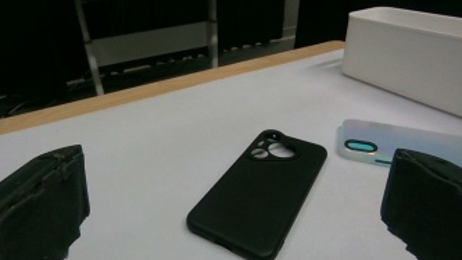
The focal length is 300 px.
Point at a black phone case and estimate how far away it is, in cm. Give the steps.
Position in the image: (257, 193)
Endpoints: (225, 173), (299, 210)
Size in pixels = sqrt((299 - 225)^2 + (210 - 173)^2) = 83 px
True size: about 7.4 cm
Depth = focal length * true size / size in pixels = 300 * 7.4 / 83 = 26.7 cm
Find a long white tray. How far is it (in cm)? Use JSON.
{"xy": [425, 57], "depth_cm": 38.3}
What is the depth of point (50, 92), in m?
1.651
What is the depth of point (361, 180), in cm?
28.7
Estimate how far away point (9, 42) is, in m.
1.522
